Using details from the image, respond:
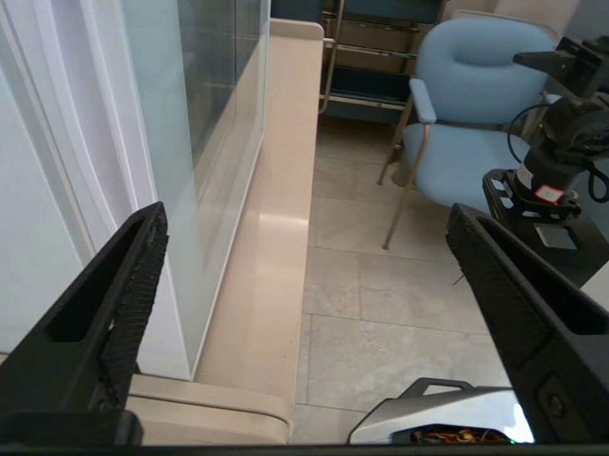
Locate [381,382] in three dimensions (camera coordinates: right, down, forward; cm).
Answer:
(24.5, 49.6, 133.4)

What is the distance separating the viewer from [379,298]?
156.6 centimetres

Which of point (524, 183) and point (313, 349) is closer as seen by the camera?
point (524, 183)

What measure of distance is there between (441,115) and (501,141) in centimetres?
26.2

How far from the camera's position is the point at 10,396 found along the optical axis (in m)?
0.063

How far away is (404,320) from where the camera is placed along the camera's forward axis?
1520 millimetres

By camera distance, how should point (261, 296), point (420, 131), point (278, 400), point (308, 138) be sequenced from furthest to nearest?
point (420, 131) > point (308, 138) > point (261, 296) > point (278, 400)

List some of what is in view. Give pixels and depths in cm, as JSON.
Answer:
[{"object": "blue chair", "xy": [466, 156], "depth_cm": 160.4}]

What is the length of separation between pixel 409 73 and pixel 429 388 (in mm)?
1529

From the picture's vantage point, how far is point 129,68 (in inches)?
5.78

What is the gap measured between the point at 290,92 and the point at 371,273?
1019 mm

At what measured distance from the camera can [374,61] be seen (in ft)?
6.694

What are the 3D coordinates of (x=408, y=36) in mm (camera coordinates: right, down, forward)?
(477, -891, 1956)

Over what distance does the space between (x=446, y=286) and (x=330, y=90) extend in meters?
1.067

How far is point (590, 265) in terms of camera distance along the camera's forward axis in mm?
645

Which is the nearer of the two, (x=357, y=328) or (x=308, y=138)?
(x=308, y=138)

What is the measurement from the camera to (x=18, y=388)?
0.212ft

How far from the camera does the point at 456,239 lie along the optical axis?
0.435 feet
